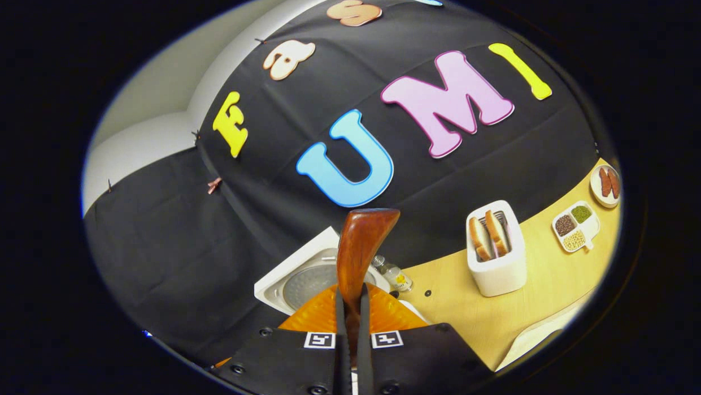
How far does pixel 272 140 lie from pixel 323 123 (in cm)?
21.9

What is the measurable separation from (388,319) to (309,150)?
629 mm

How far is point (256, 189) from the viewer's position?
68.7 centimetres

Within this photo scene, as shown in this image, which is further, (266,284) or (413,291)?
(413,291)

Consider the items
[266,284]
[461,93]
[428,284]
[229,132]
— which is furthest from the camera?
[229,132]

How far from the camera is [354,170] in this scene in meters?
0.62

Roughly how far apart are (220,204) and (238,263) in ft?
1.23

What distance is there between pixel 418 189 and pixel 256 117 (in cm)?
70.6

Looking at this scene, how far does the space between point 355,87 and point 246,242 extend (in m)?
0.87

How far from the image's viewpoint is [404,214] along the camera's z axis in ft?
2.10

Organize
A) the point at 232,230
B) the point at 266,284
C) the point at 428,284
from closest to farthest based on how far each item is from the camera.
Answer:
the point at 266,284
the point at 428,284
the point at 232,230

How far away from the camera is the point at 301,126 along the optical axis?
0.60 m

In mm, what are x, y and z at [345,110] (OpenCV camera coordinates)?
(-15, -326, 533)

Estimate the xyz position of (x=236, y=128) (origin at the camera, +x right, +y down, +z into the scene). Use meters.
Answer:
(-0.497, -0.347, 0.627)

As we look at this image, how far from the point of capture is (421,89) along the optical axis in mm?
418

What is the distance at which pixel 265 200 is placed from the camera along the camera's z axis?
695 millimetres

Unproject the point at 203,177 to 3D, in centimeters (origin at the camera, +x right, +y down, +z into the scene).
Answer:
(-76.2, -12.3, 70.5)

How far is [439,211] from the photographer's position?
1.902 ft

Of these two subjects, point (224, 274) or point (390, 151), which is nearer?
point (390, 151)

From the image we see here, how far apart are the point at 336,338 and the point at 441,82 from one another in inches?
24.86

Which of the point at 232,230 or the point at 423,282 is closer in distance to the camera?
the point at 423,282

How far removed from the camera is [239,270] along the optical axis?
782 mm

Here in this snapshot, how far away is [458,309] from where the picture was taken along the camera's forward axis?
0.32m
